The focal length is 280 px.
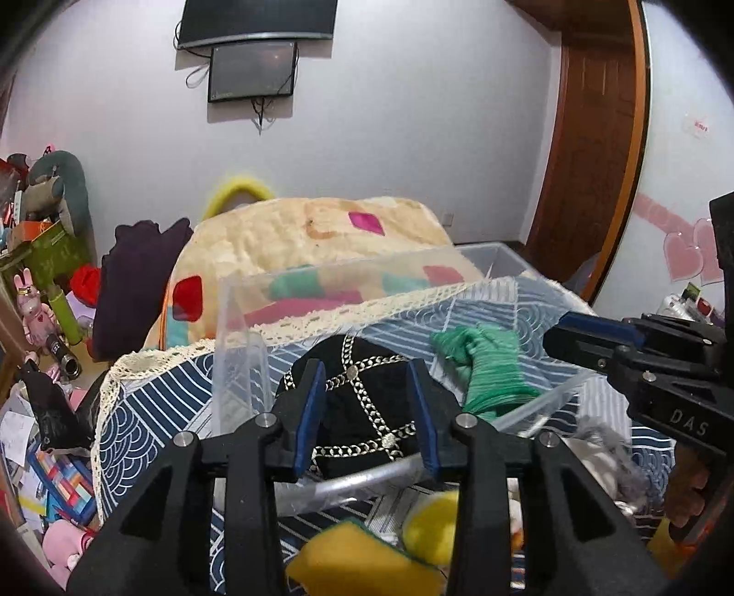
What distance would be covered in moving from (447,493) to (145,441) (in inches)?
8.65

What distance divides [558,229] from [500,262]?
210.0 centimetres

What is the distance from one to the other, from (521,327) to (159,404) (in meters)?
0.35

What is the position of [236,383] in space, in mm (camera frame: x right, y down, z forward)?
(-76, 50, 145)

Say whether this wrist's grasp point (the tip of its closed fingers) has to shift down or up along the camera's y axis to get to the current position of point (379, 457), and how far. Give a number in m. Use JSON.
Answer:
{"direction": "down", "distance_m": 0.056}

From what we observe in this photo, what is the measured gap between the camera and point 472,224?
1.93 metres

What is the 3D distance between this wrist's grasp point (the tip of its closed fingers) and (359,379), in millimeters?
40

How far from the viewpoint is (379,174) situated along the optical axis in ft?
4.82

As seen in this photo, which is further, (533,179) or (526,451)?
(533,179)

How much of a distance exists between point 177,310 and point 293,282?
0.38 m

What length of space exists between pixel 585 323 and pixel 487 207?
2030 mm

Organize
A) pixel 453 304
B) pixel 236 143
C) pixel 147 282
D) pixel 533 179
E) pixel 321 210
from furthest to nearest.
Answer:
pixel 533 179
pixel 236 143
pixel 321 210
pixel 147 282
pixel 453 304

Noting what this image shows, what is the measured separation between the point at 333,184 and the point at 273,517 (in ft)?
4.98

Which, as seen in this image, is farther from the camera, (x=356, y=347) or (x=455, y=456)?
(x=356, y=347)

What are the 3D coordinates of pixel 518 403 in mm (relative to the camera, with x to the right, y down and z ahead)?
(99, 70, 157)

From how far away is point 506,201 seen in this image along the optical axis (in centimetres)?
191.4

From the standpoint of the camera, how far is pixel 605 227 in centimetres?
136.4

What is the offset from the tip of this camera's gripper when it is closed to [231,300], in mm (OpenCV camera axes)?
(-97, -33, 55)

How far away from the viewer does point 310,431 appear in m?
0.08

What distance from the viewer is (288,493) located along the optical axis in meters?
0.09

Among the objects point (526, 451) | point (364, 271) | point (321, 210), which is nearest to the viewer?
point (526, 451)

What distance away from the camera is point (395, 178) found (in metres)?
1.51

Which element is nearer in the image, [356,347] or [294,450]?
[294,450]

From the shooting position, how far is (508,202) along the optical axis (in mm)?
1928

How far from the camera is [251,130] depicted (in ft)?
3.56

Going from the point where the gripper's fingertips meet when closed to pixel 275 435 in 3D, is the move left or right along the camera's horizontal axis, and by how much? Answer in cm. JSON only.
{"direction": "left", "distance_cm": 2.7}

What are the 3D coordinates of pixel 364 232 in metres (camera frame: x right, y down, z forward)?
(-0.006, -0.151, 0.652)
